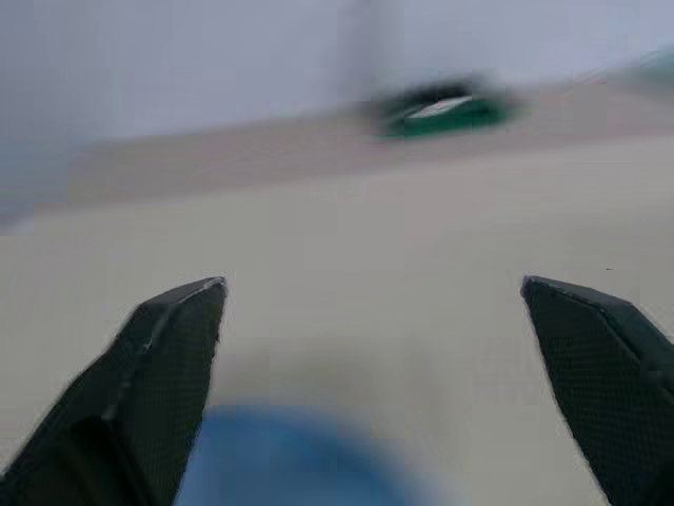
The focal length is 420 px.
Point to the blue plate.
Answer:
(285, 464)

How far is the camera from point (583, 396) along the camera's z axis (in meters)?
0.078

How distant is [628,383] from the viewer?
2.58 inches

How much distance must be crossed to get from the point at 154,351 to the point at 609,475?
7.9 cm

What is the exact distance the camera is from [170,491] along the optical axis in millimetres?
69

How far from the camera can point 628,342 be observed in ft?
0.218

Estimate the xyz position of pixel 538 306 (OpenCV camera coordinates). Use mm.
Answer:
(46, 12, 95)

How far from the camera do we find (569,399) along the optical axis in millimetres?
83

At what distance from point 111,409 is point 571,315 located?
8.1 centimetres

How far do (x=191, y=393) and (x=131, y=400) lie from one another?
2.1 cm

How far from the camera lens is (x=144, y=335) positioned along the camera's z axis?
6.7 cm

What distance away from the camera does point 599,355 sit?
72 mm

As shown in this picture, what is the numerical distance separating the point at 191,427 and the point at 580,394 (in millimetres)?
75

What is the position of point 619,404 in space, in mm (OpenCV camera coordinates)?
(47, 25, 68)

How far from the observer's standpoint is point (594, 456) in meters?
0.074
